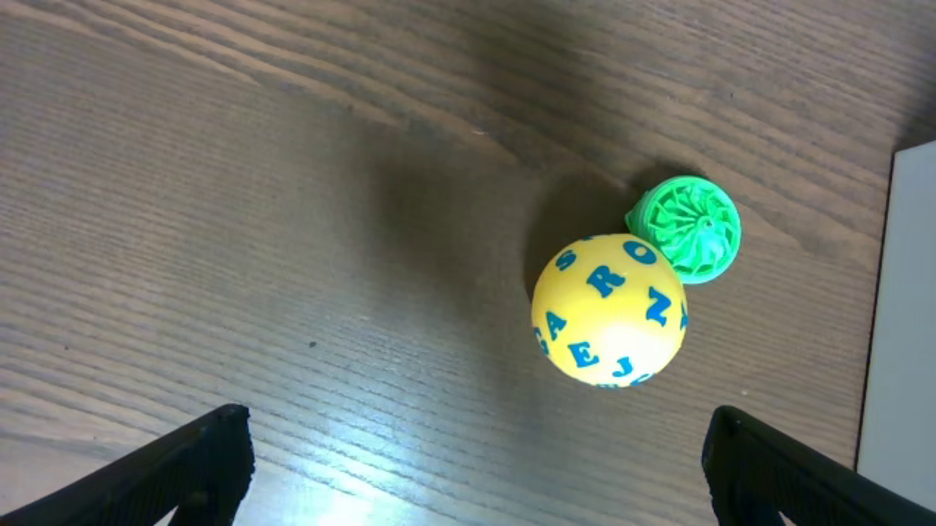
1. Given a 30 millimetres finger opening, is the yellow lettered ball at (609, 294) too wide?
yes
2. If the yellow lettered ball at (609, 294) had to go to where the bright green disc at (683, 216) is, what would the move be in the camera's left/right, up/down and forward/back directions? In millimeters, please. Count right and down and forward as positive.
(46, -33, 39)
